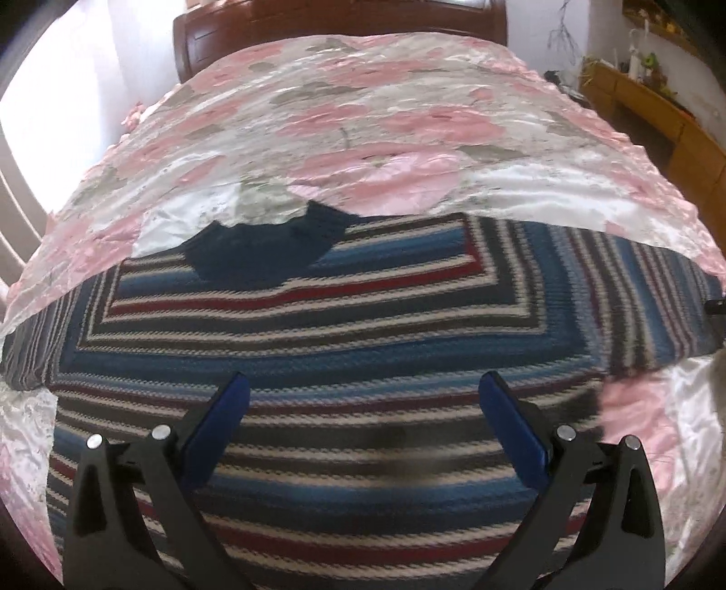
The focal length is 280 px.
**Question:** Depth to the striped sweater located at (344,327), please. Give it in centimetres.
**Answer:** Depth: 20.6 centimetres.

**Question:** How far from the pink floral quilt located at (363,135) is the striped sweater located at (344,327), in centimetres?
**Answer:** Roughly 33.0 centimetres.

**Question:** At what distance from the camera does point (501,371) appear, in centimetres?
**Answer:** 16.6 centimetres or so.

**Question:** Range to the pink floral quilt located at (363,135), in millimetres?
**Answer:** 385 millimetres.

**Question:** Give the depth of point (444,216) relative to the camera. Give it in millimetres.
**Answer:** I'd say 253 millimetres.

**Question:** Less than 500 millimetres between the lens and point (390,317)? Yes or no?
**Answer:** Yes

